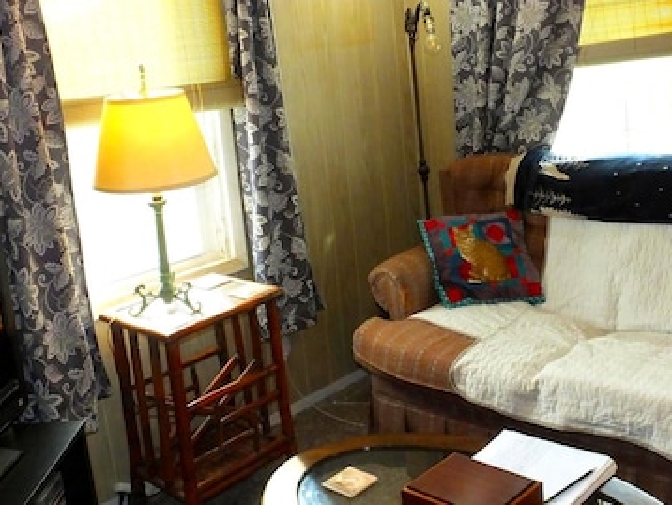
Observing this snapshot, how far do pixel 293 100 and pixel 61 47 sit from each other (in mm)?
1036

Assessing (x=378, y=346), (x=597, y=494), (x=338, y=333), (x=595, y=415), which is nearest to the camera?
(x=597, y=494)

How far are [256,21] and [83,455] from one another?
1638 mm

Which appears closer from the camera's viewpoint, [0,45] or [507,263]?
[0,45]

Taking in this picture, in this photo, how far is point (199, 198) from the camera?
3581mm

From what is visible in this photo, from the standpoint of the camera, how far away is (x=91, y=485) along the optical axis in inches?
105

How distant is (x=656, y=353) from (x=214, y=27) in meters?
1.96

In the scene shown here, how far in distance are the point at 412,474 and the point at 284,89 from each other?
6.09 feet

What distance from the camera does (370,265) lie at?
4.16 meters

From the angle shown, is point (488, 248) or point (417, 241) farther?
point (417, 241)

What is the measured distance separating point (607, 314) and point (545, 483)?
4.12 feet

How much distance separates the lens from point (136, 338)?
9.84ft

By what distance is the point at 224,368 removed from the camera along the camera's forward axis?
10.4 ft

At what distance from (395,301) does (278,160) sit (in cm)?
71

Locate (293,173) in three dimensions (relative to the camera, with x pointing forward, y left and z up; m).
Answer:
(3.55, 0.16, 0.31)

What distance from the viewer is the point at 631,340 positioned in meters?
2.99

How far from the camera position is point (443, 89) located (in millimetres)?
4098

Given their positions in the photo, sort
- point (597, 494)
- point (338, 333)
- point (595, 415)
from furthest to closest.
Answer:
point (338, 333), point (595, 415), point (597, 494)

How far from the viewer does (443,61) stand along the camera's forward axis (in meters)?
4.05

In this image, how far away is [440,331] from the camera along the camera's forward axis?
316 cm

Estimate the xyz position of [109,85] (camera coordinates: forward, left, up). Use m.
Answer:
(3.08, 0.76, 0.57)

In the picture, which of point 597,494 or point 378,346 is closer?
point 597,494

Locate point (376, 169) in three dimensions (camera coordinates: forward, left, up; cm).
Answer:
(410, -19, 38)
